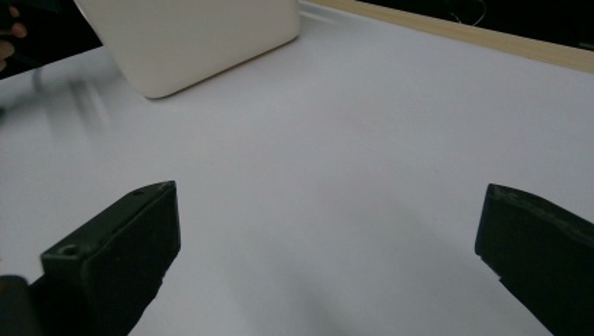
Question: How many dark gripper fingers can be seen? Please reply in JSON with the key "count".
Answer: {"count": 2}

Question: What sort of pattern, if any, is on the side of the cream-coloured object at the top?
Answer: None, it's plain

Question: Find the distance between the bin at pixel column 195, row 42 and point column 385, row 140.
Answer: 24.4 centimeters.

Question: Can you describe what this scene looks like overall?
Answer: A mostly bare, pale surface fills the view, with two dark gripper fingers reaching in from the lower left and lower right. Near the top sits the lower part of a cream-coloured object with rounded corners, and a light wood-coloured strip runs along the upper right. Part of a hand shows at the far left edge against a dark background.

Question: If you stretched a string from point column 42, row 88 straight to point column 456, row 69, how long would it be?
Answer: 55.4 centimeters.

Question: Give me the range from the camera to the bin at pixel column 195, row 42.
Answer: 34.8 centimeters.

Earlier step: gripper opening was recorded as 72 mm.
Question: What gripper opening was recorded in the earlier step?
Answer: The gripper opening was recorded as 72 mm.

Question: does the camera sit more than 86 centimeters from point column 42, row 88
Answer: No.

